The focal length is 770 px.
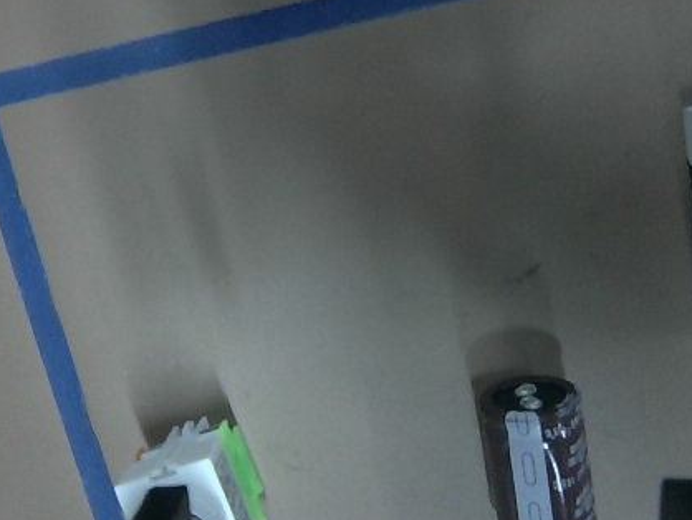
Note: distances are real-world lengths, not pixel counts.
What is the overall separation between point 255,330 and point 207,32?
92mm

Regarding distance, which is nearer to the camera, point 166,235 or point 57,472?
point 166,235

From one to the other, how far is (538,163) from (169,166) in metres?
0.111

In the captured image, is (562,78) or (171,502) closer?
(171,502)

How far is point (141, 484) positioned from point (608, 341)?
0.477ft

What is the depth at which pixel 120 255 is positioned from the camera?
23.9cm

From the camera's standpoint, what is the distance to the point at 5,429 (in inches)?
10.08

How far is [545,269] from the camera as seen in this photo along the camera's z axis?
0.235 meters

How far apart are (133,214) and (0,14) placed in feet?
0.229

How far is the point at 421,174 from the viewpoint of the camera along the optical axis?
9.03 inches

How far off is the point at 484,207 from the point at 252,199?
0.231 ft

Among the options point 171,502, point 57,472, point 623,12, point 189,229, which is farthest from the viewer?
point 57,472

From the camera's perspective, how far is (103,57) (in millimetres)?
225

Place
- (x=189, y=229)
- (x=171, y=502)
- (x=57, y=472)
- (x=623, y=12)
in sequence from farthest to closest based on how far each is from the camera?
1. (x=57, y=472)
2. (x=189, y=229)
3. (x=623, y=12)
4. (x=171, y=502)

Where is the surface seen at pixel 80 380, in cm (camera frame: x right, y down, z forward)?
(-8.5, 3.8, 24.9)

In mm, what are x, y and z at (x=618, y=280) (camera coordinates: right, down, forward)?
(84, 6, 235)

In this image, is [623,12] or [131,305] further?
[131,305]

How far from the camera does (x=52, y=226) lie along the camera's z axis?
23.8 centimetres

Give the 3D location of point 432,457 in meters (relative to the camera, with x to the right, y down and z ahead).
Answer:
(0.028, 0.064, 0.251)

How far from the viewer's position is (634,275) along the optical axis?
0.234 m

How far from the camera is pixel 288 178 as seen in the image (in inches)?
9.10

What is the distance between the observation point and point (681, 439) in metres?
0.246

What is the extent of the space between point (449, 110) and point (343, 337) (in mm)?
78
